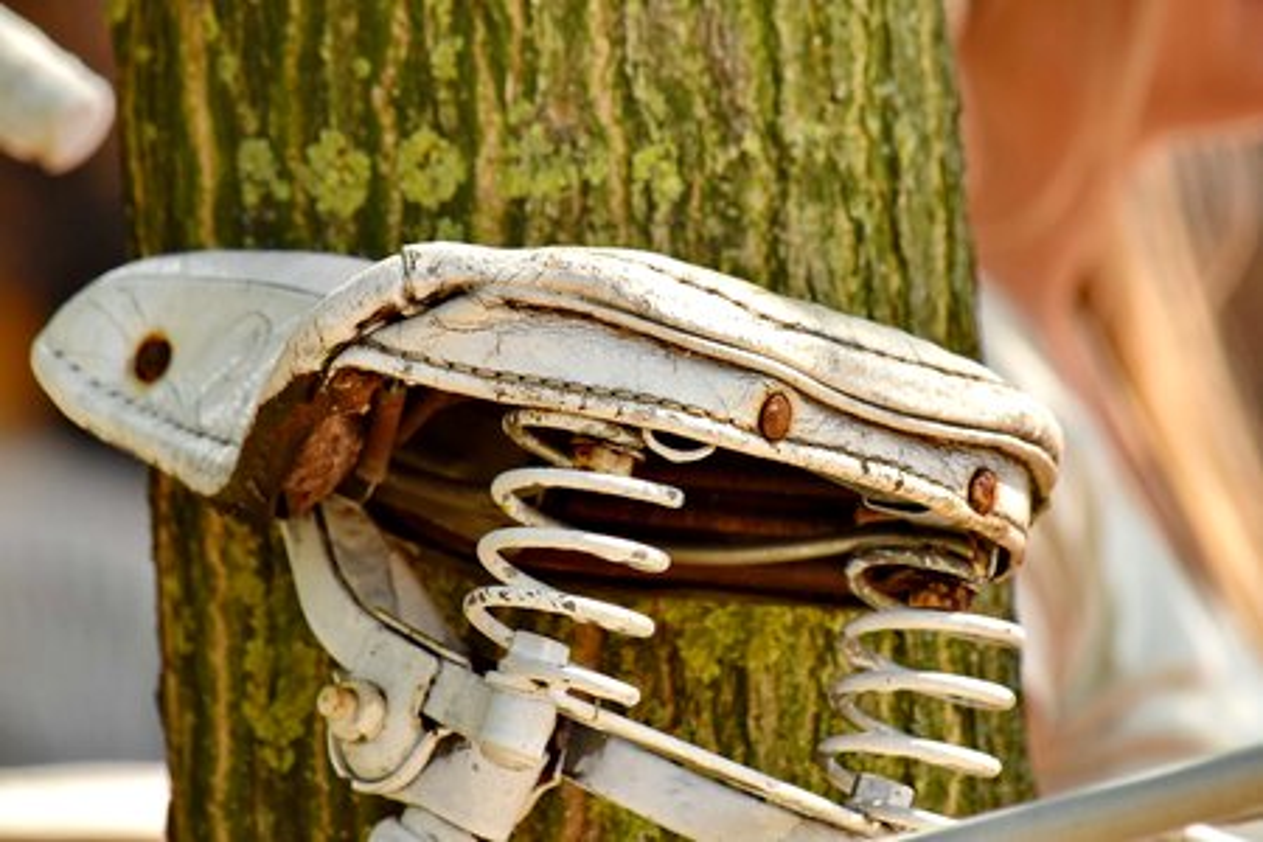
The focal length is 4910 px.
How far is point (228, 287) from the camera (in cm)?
128.0
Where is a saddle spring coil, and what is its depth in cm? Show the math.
Location: (565, 537)
Opposite edges: (551, 689), (579, 416)
Size in pixels = sqrt((579 - 551)^2 + (689 - 416)^2) = 274 px
Physical size: about 6.5 cm
Depth = focal length * physical size / size in pixels = 4910 * 6.5 / 274 = 116.5 cm
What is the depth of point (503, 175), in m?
1.301
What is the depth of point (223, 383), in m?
1.259
